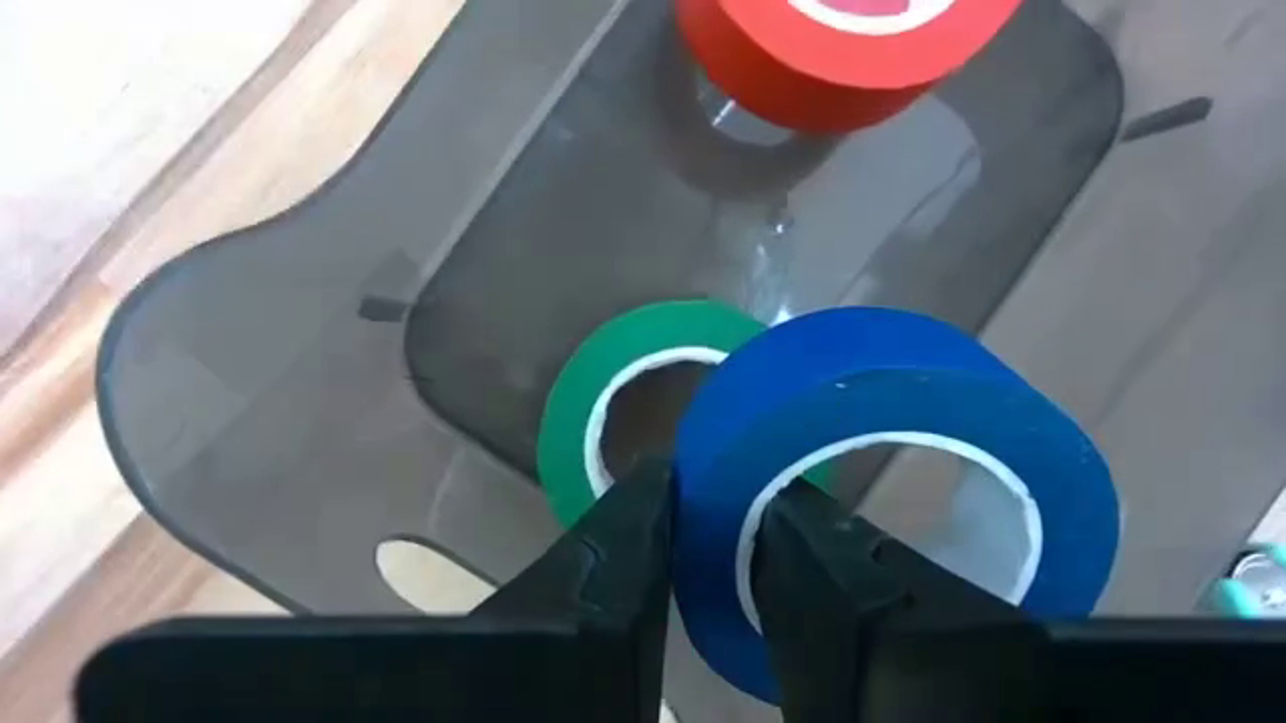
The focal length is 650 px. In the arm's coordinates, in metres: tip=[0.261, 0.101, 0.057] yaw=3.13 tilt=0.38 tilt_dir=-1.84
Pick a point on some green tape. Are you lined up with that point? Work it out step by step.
Green tape: pixel (672, 332)
Spot straight below the gripper: (709, 482)
Offset right in the image ~ 0.000 m
Offset up in the image ~ 0.028 m
Image right, in the arm's axes = (cos(yaw), sin(yaw)) = (cos(3.13), sin(3.13)) = (-1.000, 0.012)
Image up, in the arm's axes = (-sin(yaw), cos(yaw)) = (-0.012, -1.000)
Move = offset right * image right + offset up * image up = 0.000 * (-1.000, 0.012) + 0.028 * (-0.012, -1.000) = (0.000, -0.028) m
New position = tip + move = (0.261, 0.101) + (0.000, -0.028) = (0.261, 0.073) m
Distance to move = sqrt(0.000**2 + (-0.028)**2) = 0.028 m
Lined up (within 0.02 m)? 0.028 >= 0.02, so no
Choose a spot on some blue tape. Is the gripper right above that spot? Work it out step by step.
Blue tape: pixel (854, 372)
Spot straight below the gripper: (709, 482)
Offset right in the image ~ 0.014 m
Offset up in the image ~ 0.017 m
Image right, in the arm's axes = (cos(yaw), sin(yaw)) = (cos(3.13), sin(3.13)) = (-1.000, 0.012)
Image up, in the arm's axes = (-sin(yaw), cos(yaw)) = (-0.012, -1.000)
Move = offset right * image right + offset up * image up = 0.014 * (-1.000, 0.012) + 0.017 * (-0.012, -1.000) = (-0.014, -0.017) m
New position = tip + move = (0.261, 0.101) + (-0.014, -0.017) = (0.247, 0.084) m
Distance to move = sqrt((-0.014)**2 + (-0.017)**2) = 0.022 m
Lined up (within 0.02 m)? 0.022 >= 0.02, so no
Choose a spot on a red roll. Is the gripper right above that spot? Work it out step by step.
Red roll: pixel (824, 63)
Spot straight below the gripper: (709, 482)
Offset right in the image ~ 0.024 m
Offset up in the image ~ 0.076 m
Image right, in the arm's axes = (cos(yaw), sin(yaw)) = (cos(3.13), sin(3.13)) = (-1.000, 0.012)
Image up, in the arm's axes = (-sin(yaw), cos(yaw)) = (-0.012, -1.000)
Move = offset right * image right + offset up * image up = 0.024 * (-1.000, 0.012) + 0.076 * (-0.012, -1.000) = (-0.025, -0.076) m
New position = tip + move = (0.261, 0.101) + (-0.025, -0.076) = (0.236, 0.025) m
Distance to move = sqrt((-0.025)**2 + (-0.076)**2) = 0.080 m
Lined up (within 0.02 m)? 0.080 >= 0.02, so no
